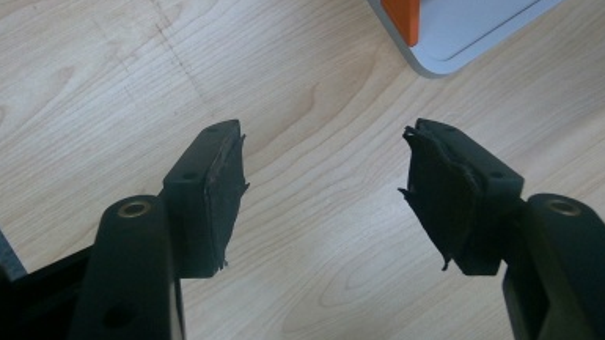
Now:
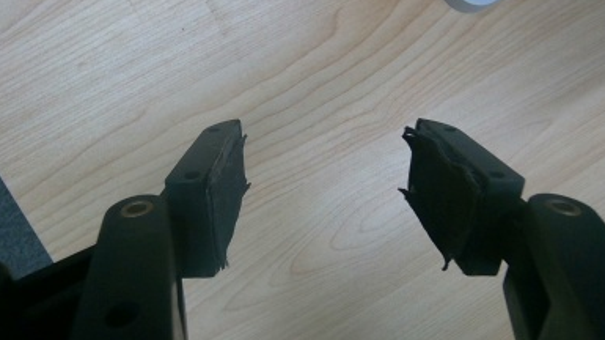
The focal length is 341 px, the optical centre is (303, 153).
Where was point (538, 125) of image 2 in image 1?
hidden
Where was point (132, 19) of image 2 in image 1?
[130, 108]
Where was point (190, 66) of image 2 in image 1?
[183, 146]
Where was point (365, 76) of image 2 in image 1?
[343, 144]
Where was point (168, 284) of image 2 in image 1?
on the gripper
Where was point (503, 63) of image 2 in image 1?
[472, 122]
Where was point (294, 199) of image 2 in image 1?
[283, 261]
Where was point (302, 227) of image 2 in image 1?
[292, 287]
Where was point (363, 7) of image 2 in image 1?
[338, 81]
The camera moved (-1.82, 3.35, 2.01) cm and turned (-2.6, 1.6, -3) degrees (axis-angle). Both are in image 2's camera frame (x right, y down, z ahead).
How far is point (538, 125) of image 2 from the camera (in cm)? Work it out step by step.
Match in image 1: hidden, so can't triangulate
Depth by eye ≈ 23.3 cm
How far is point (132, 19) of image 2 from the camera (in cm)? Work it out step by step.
Match in image 1: (130, 108)
Lens distortion: small
With the camera's turn undone = (130, 108) rotated by (2.6, -1.6, 3) degrees = (120, 82)
Shift in y = 82 - 19 = 63 px
Pixels from centre = 82 - 153 = -71 px
Depth = (focal length * move down - pixels from centre * move ahead) / shift = (341 * 3.35 - (-71) * 2.01) / 63 = (1142.35 - (-142.71)) / 63 = 1285.06 / 63 = 20.4 cm
